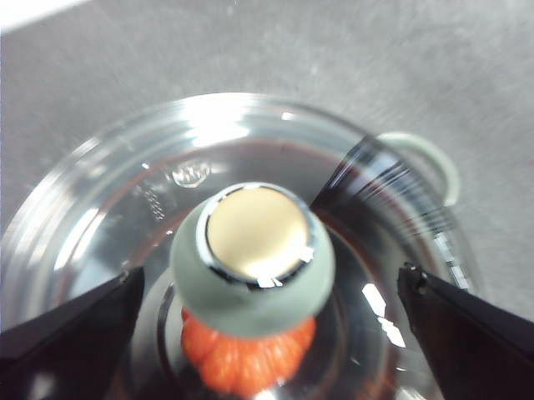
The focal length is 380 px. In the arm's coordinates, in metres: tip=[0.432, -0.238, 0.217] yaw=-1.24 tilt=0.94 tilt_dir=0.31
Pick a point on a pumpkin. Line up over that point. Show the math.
Pumpkin: pixel (247, 363)
Going straight down, the gripper lands at: (271, 295)
Offset right in the picture ~ -0.011 m
Offset up in the picture ~ -0.012 m
Picture right, in the arm's axes = (cos(yaw), sin(yaw)) = (cos(-1.24), sin(-1.24)) = (0.325, -0.946)
Picture up, in the arm's axes = (-sin(yaw), cos(yaw)) = (0.946, 0.325)
Move = offset right * picture right + offset up * picture up = -0.011 * (0.325, -0.946) + (-0.012) * (0.946, 0.325) = (-0.015, 0.007) m
New position = tip + move = (0.432, -0.238) + (-0.015, 0.007) = (0.417, -0.231) m
Length of the move = sqrt((-0.015)**2 + 0.007**2) = 0.017 m
Already lined up (within 0.02 m)? 0.017 < 0.02, so yes
